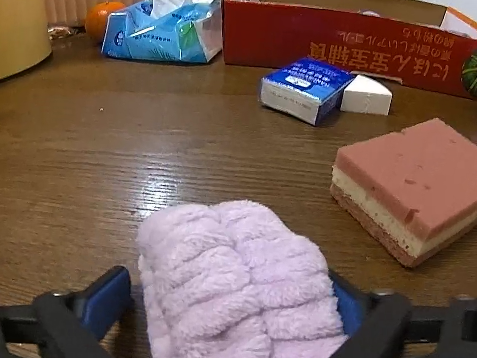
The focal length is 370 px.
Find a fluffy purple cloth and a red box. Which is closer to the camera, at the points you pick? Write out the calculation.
Fluffy purple cloth: pixel (235, 279), depth ≈ 10.9 cm
Red box: pixel (365, 49), depth ≈ 33.2 cm
Comparison: 10.9 < 33.2
Closer to the camera: fluffy purple cloth
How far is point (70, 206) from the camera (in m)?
0.202
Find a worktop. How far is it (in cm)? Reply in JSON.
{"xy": [66, 174], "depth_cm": 22.7}
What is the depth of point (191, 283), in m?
0.108
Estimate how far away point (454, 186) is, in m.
0.168
